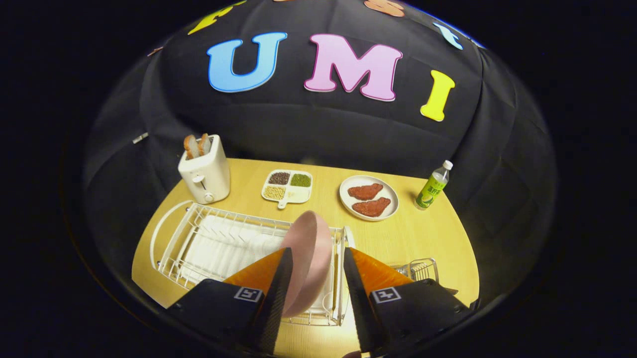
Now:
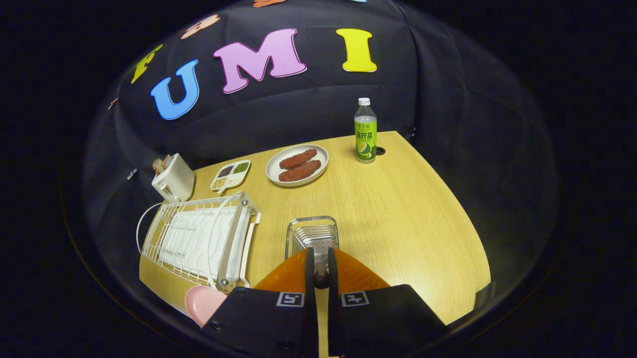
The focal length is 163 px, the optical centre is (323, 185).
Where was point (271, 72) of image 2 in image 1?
[363, 89]
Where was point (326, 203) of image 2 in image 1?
[398, 244]
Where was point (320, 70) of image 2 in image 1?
[403, 105]
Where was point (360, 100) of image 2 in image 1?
[446, 164]
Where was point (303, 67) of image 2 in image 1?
[392, 97]
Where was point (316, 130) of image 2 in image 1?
[372, 158]
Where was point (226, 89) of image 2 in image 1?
[308, 84]
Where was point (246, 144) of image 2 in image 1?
[299, 150]
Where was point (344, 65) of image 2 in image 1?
[422, 108]
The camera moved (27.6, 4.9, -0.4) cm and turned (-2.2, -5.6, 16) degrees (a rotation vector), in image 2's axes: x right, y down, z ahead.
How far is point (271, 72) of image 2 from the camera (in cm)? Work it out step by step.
Match in image 1: (363, 89)
Lens distortion: too large to triangulate
Estimated depth ~ 47.0 cm
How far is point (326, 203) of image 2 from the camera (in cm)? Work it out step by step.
Match in image 1: (398, 244)
Lens distortion: too large to triangulate
Estimated depth ~ 37.2 cm
